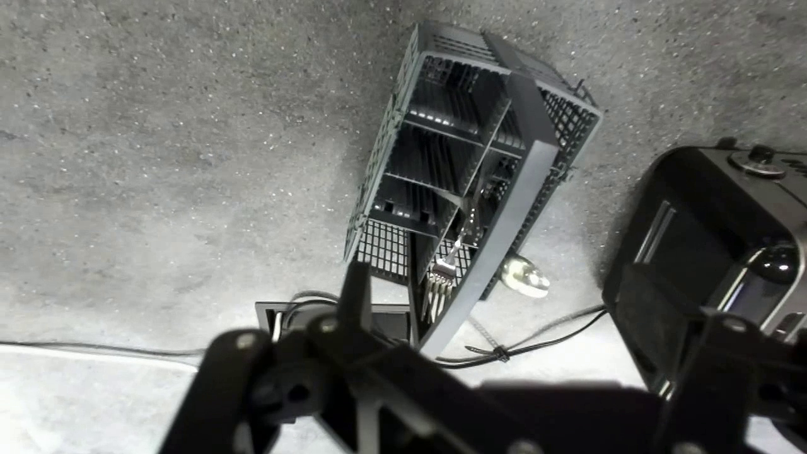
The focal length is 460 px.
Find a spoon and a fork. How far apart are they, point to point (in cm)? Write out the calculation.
Spoon: at (523, 275), depth ≈ 43.1 cm
Fork: at (443, 272), depth ≈ 41.4 cm
Gap across the image ≈ 7.6 cm
Depth gap = 43.1 - 41.4 = 1.7 cm
Straight-line distance = sqrt(gap across the image^2 + depth gap^2) = sqrt(7.6^2 + 1.7^2) = 7.8 cm
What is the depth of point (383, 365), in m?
0.092
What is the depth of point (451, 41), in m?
0.367
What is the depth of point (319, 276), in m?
0.606
